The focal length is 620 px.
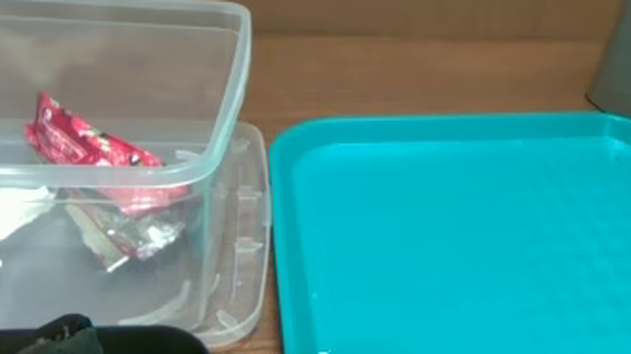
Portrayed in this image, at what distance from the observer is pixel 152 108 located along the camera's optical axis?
16.92 inches

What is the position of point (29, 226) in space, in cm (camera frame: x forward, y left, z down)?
(26.3, 11.1, 1.9)

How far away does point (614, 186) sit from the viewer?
0.410 metres

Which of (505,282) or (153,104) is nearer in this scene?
(505,282)

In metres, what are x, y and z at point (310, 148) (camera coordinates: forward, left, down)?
(0.433, 0.002, -0.020)

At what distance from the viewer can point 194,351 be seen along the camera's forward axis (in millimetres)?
254

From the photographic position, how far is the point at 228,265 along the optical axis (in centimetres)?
33.7

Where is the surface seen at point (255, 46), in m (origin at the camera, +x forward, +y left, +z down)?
(0.581, 0.054, -0.121)

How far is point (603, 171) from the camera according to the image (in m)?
0.425

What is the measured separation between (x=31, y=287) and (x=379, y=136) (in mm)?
247

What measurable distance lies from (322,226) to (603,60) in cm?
31.9

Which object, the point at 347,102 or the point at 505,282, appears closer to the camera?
the point at 505,282

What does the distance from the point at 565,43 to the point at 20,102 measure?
0.507 metres

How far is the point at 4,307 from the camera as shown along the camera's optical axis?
0.940ft

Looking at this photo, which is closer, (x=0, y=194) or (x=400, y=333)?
(x=0, y=194)

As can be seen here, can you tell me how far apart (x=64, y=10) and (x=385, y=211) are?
228mm

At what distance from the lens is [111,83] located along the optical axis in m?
0.417

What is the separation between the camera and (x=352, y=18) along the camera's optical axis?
60.7cm

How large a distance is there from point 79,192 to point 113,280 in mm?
49

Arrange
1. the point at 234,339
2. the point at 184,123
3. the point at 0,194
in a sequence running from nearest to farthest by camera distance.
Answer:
the point at 0,194, the point at 234,339, the point at 184,123

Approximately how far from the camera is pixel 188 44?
40.4 centimetres

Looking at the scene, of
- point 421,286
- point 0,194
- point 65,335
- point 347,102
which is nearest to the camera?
point 65,335

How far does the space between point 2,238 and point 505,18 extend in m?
0.509
